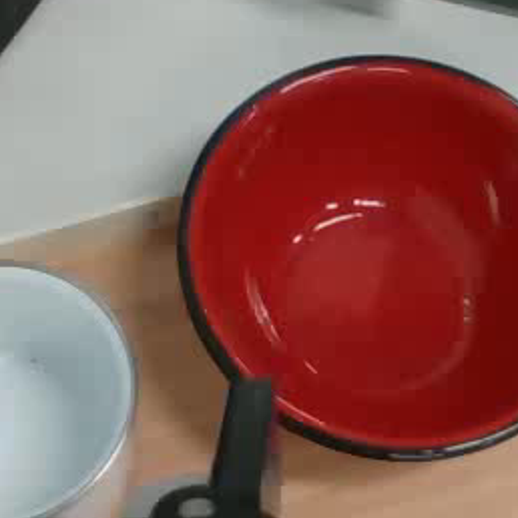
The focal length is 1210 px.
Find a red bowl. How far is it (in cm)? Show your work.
Location: (396, 260)
Endpoints: (394, 59), (394, 458)
Apparent span = 458 − 59 = 399 px
Real span ≈ 15.1 cm
Distance from the camera = focal length × real span ÷ apparent span = 1210 × 15.1 ÷ 399 = 45.8 cm
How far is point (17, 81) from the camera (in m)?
0.52
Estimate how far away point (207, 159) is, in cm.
43.9
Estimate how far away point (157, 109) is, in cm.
52.0
